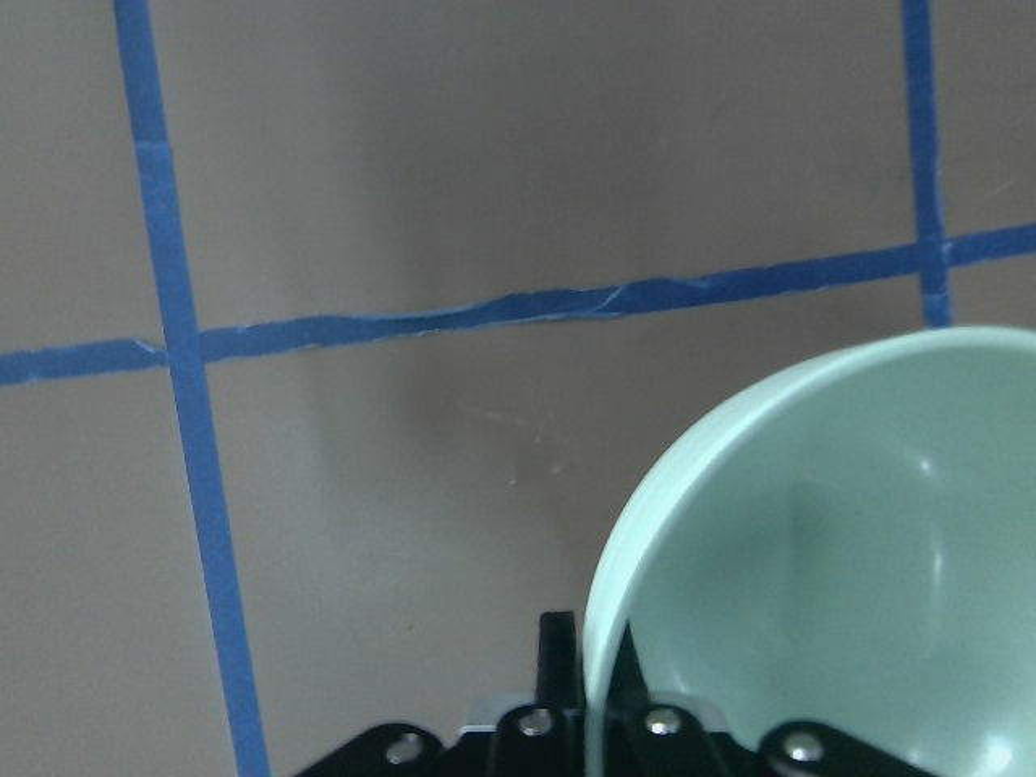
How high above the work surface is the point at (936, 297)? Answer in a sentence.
It's 0.0 centimeters up.
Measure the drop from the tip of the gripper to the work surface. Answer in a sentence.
The drop is 8.2 centimeters.
